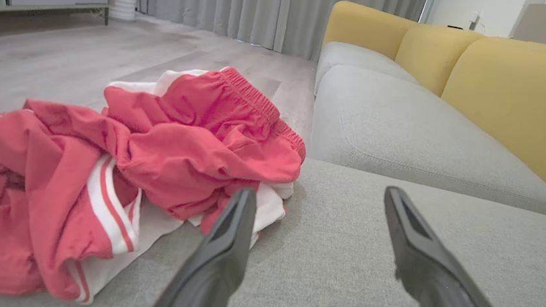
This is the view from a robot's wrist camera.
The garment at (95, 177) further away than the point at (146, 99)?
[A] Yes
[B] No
[B]
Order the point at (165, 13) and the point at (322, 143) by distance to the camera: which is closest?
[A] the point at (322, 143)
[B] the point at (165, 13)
[A]
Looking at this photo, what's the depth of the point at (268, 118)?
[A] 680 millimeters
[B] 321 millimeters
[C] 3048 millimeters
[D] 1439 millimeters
[B]
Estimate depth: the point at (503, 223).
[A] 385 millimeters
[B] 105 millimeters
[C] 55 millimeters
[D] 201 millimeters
[A]
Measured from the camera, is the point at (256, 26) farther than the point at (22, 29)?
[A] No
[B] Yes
[B]
